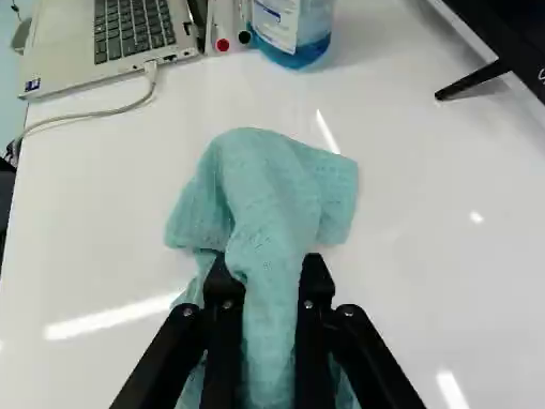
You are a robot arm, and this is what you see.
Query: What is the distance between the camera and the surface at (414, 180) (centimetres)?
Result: 23.3
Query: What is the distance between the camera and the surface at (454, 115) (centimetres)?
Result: 26.3
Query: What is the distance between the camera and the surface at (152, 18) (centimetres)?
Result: 32.9
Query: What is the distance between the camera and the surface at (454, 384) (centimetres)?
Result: 16.8
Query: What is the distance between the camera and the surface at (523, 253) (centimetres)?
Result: 20.3
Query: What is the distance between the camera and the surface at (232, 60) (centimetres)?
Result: 31.1
